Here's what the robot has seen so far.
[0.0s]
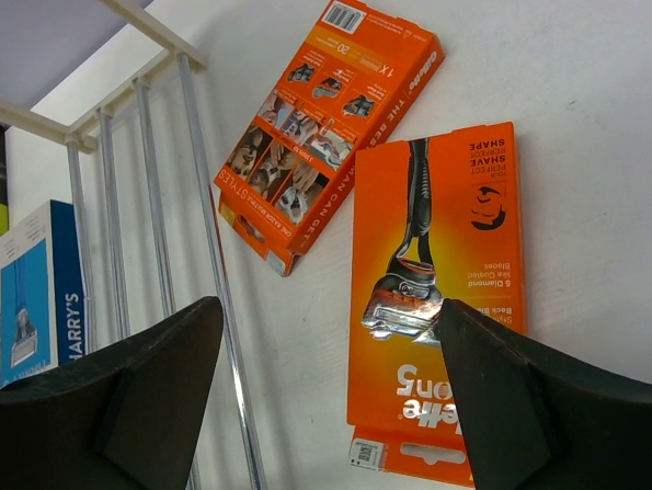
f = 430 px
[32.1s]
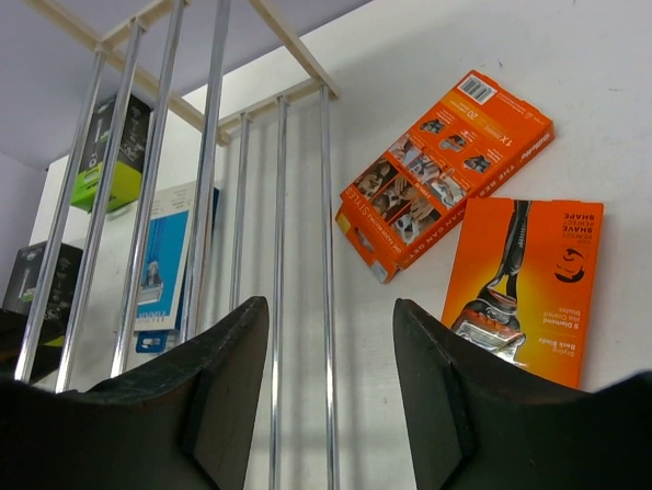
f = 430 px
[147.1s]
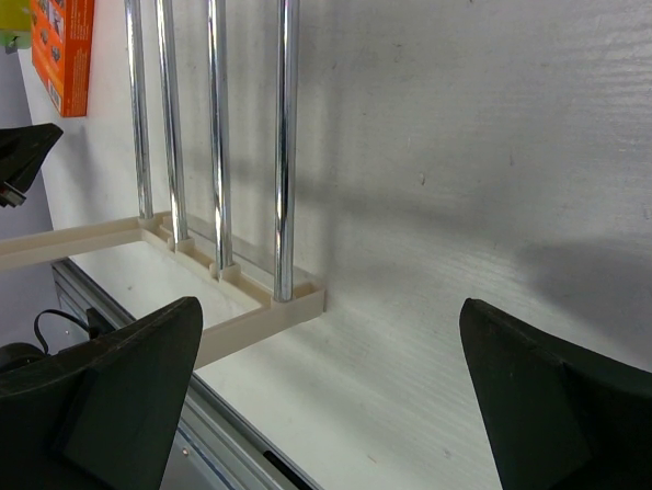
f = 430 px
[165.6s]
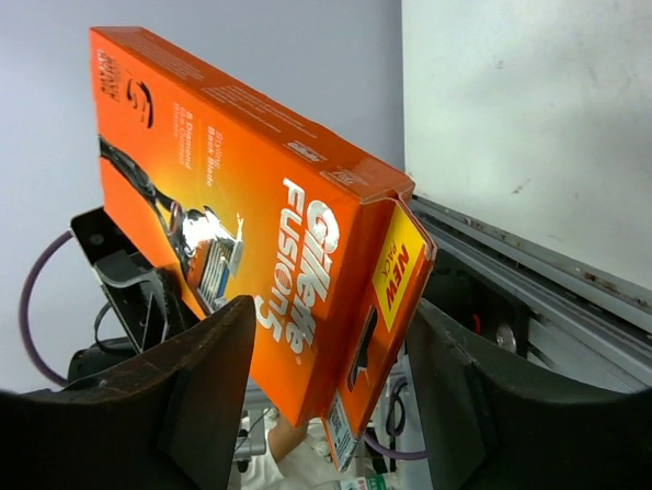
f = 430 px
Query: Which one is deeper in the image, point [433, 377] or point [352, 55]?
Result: point [352, 55]
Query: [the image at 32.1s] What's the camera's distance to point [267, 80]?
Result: 23.2 inches
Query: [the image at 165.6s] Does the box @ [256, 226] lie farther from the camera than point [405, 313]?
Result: yes
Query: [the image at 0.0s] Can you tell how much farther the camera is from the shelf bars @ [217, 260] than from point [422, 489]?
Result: 3.0 inches
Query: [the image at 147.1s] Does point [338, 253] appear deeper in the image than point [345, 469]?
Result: no
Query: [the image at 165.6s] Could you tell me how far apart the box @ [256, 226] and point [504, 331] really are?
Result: 11.8 inches
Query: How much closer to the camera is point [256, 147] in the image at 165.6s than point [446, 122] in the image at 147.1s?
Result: 1.4 inches
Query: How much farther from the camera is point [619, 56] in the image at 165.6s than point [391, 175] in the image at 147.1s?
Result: 1.5 inches
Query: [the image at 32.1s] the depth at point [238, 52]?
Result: 24.3 inches
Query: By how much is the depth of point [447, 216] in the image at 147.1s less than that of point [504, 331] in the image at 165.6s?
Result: 7.6 inches
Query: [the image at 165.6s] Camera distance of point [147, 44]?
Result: 7.4 inches
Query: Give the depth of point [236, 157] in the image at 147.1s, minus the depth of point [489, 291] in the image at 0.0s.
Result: 1.9 inches
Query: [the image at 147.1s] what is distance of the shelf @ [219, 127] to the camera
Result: 9.2 inches
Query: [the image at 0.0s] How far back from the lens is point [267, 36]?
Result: 15.2 inches
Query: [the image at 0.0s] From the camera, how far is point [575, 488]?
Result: 2.7 inches
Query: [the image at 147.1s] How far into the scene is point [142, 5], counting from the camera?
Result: 12.7 inches
